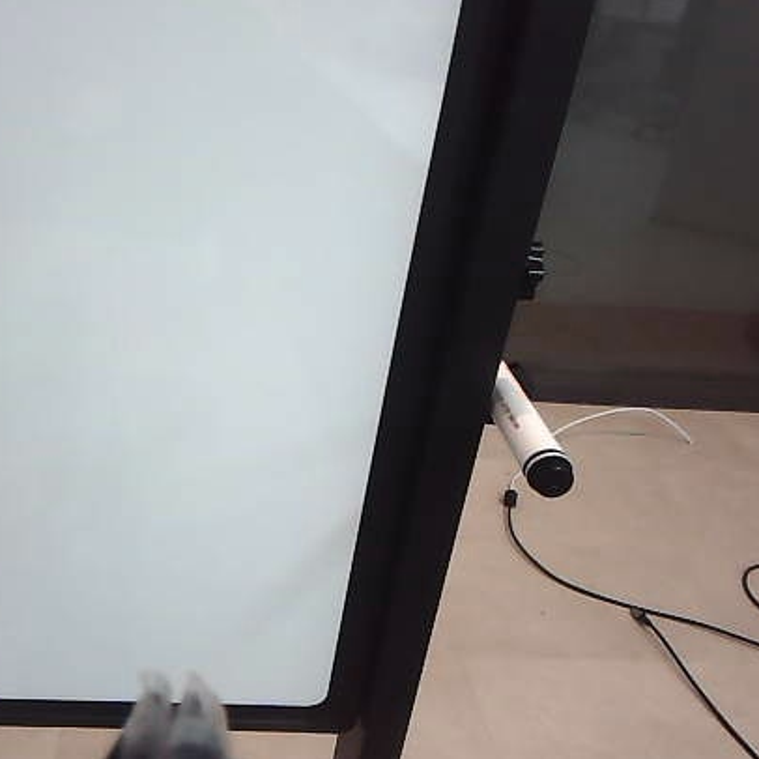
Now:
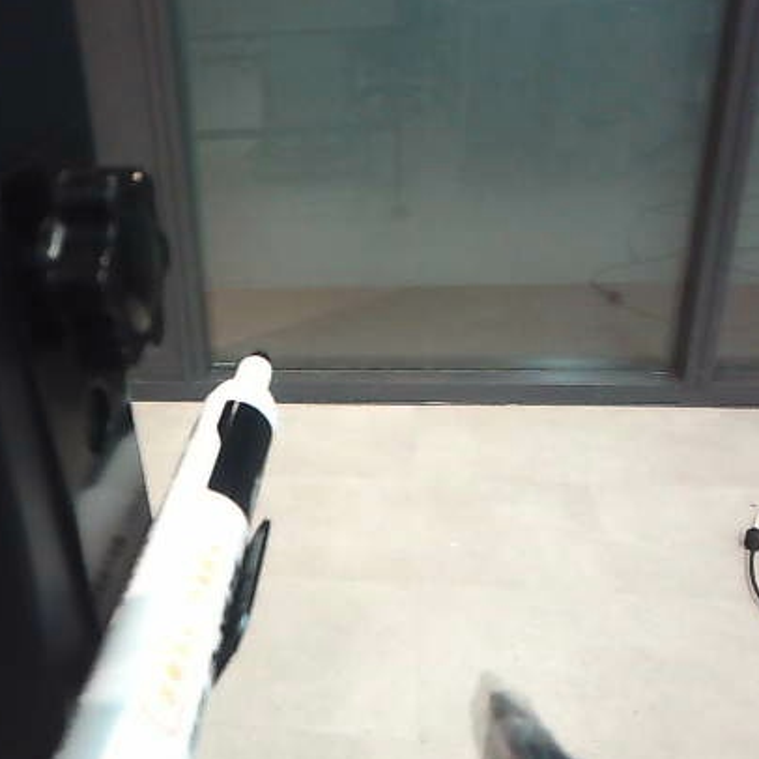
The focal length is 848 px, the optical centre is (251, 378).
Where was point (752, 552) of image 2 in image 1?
[509, 508]
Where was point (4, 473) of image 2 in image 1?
[503, 331]
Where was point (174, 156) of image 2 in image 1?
hidden
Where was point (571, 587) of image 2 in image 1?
hidden
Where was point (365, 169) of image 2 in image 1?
hidden
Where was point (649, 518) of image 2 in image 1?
hidden
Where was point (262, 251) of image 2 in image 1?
hidden
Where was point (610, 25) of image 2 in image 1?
hidden
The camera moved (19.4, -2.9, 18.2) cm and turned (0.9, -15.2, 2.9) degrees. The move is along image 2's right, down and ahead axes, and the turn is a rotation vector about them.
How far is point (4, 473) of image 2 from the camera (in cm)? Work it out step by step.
Same point in image 1: (503, 331)
Lens distortion: small
Without the rotation = (503, 331) rotated by (-0.9, 15.2, -2.9) degrees = (772, 319)
Disparity in x = 772 - 4 = 768 px
Pixels from centre = 772 - 251 = 521 px
Depth = (focal length * move right - pixels from centre * move ahead) / disparity = (848 * 19.4 - 521 * 18.2) / 768 = (16451.2 - 9482.2) / 768 = 6969 / 768 = 9.1 cm
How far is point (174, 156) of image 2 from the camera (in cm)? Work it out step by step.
Same point in image 1: hidden, so can't triangulate
Estimated depth: about 177.3 cm
